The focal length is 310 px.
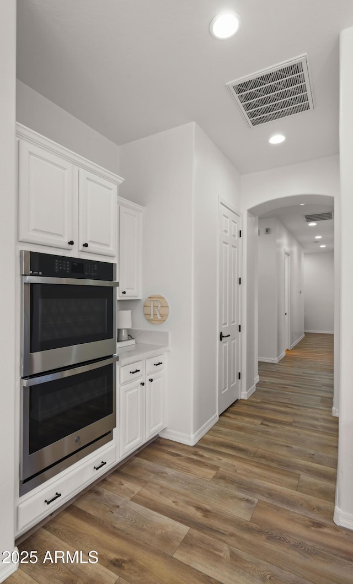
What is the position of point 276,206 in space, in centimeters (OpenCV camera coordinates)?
(134, -115, 421)

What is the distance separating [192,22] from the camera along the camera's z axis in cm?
182

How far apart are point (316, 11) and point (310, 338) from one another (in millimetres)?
9192

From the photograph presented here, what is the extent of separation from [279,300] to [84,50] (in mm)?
5716

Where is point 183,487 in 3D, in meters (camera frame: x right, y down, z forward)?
(0.05, 1.38, 2.21)

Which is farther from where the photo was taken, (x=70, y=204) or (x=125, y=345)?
(x=125, y=345)

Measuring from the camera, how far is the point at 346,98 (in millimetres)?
1859

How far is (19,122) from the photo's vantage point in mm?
2311

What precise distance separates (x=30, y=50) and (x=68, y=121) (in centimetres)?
70

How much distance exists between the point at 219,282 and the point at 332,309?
352 inches

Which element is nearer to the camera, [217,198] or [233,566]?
[233,566]

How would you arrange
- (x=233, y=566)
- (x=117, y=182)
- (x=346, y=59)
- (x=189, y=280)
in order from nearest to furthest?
(x=233, y=566)
(x=346, y=59)
(x=117, y=182)
(x=189, y=280)

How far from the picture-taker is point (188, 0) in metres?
1.68

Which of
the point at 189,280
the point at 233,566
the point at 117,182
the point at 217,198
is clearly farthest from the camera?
the point at 217,198

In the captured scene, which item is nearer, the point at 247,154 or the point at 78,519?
the point at 78,519

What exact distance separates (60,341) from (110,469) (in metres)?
1.20

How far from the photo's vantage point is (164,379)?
2.91m

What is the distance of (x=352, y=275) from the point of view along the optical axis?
183 cm

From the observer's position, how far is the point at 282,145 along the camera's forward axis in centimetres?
330

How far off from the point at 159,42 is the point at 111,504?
9.67 feet

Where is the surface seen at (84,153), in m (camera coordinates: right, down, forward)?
(-0.85, -1.28, 2.90)

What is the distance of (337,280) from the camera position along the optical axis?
11.9 feet

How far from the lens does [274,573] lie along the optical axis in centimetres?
154
